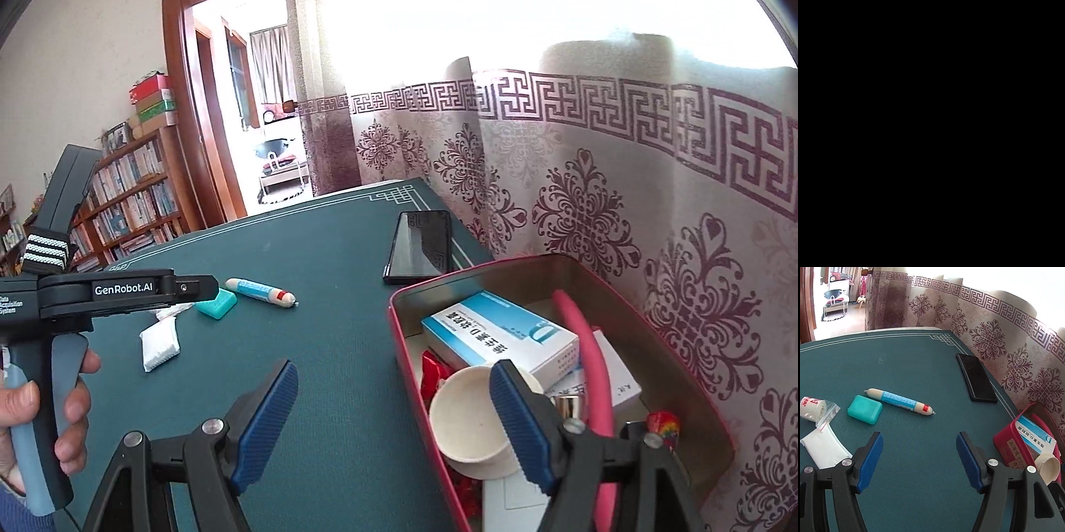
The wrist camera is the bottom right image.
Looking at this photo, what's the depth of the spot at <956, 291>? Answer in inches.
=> 16 inches
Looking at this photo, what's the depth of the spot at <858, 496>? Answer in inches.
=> 5 inches
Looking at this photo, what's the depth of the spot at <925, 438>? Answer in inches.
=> 9 inches
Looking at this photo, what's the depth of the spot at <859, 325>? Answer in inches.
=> 83 inches
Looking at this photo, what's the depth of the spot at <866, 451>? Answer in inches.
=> 3 inches
